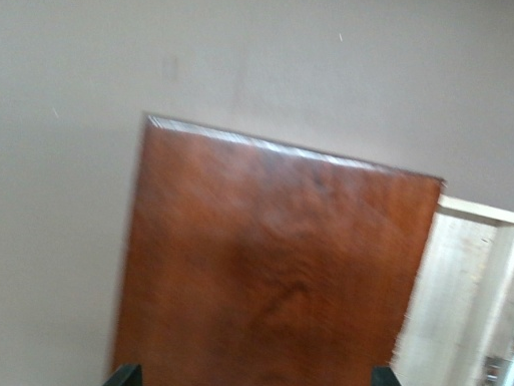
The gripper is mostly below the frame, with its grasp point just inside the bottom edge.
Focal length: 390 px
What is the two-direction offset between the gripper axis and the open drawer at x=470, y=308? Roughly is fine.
right: 0.22 m and down: 0.05 m

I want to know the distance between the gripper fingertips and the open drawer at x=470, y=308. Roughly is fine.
around 0.35 m

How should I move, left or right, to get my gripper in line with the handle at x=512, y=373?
right

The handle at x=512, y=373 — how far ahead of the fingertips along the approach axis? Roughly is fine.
around 0.21 m

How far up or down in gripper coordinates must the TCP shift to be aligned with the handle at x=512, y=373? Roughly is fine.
down: 0.10 m

